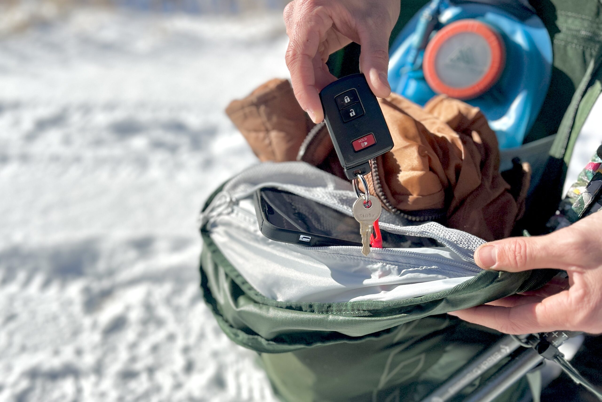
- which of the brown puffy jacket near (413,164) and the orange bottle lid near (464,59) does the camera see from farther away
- The orange bottle lid.
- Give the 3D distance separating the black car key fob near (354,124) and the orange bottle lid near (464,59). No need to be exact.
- Roughly 9 inches.
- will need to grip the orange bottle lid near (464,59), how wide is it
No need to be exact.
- Roughly 3 inches.
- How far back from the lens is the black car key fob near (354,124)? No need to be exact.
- Roughly 16 inches.
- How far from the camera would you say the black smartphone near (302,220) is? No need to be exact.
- Roughly 18 inches.
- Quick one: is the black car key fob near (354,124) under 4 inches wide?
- Yes.
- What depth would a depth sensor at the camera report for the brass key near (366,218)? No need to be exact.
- Roughly 16 inches.
